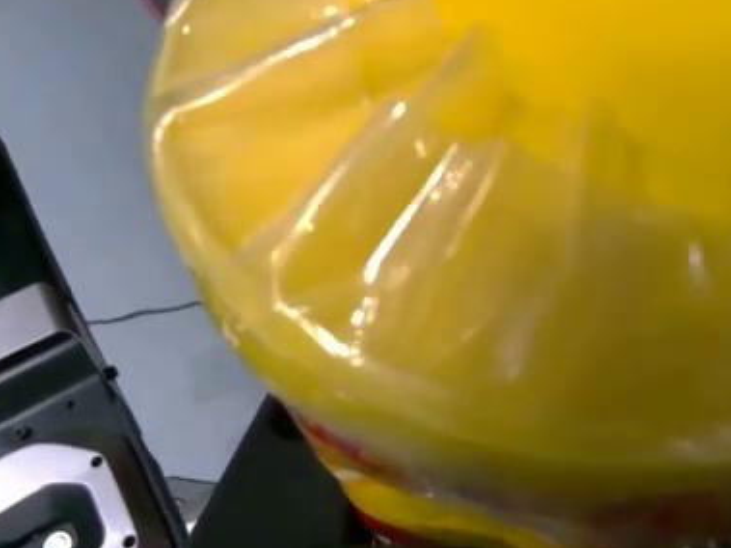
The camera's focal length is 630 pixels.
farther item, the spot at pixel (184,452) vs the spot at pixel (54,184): The spot at pixel (54,184)
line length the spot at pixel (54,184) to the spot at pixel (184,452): 80 centimetres
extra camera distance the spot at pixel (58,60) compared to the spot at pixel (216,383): 51 centimetres
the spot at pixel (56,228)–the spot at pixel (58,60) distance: 56 centimetres
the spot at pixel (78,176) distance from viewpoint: 168 centimetres
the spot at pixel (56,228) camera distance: 162 centimetres
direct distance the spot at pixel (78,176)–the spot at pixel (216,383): 70 centimetres
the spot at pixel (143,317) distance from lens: 147 centimetres
